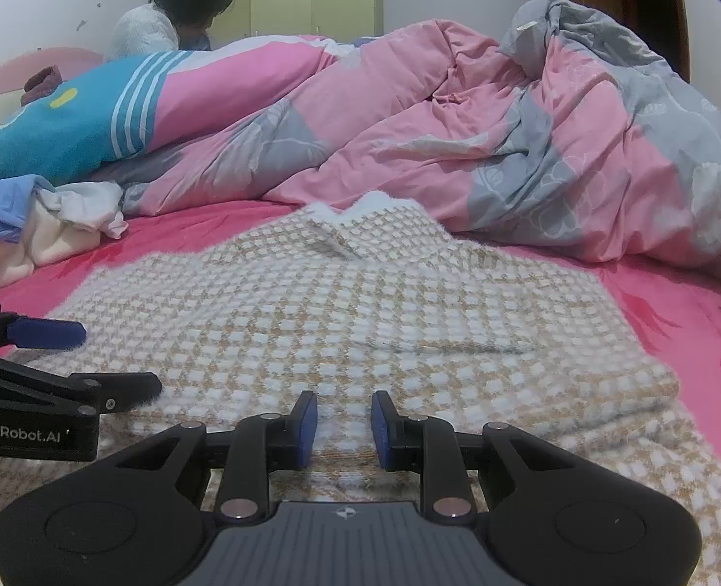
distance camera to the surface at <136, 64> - 477 millimeters
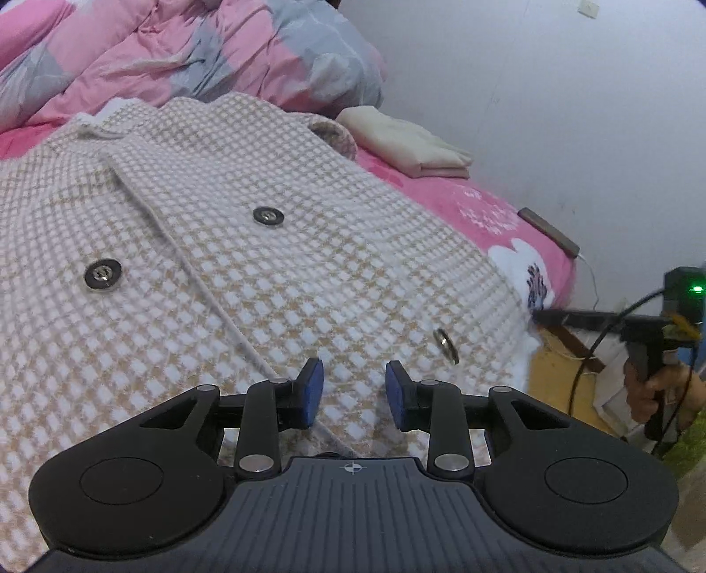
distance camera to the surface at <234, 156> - 318 millimeters
